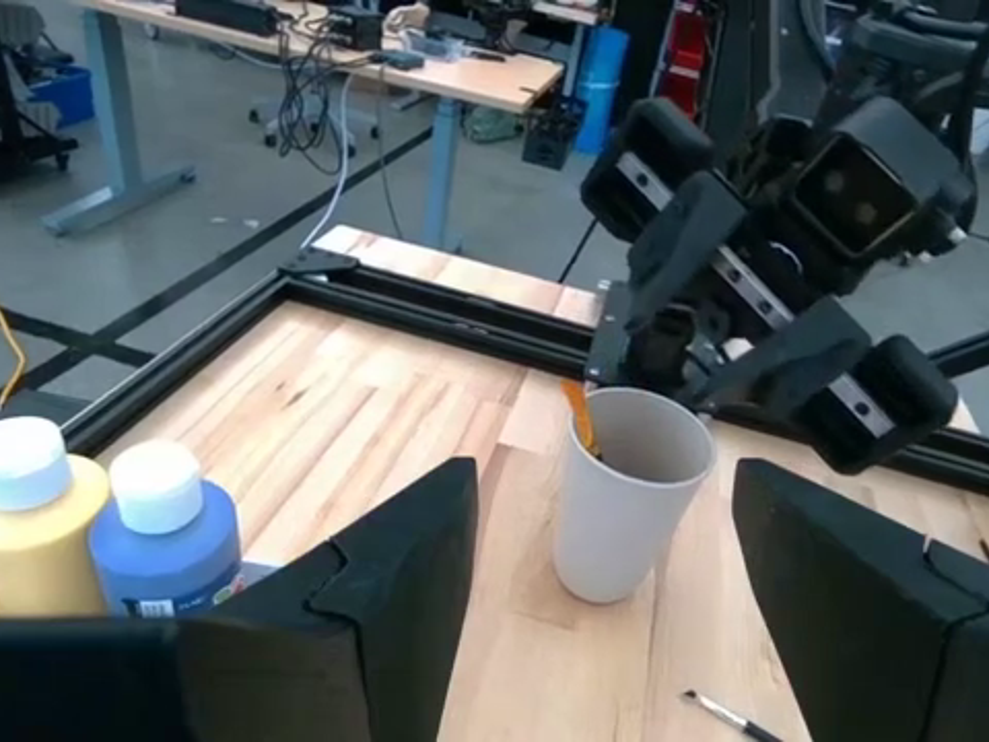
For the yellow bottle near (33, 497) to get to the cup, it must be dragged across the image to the right.
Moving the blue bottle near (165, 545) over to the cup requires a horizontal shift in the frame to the right.
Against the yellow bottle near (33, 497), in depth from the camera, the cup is farther.
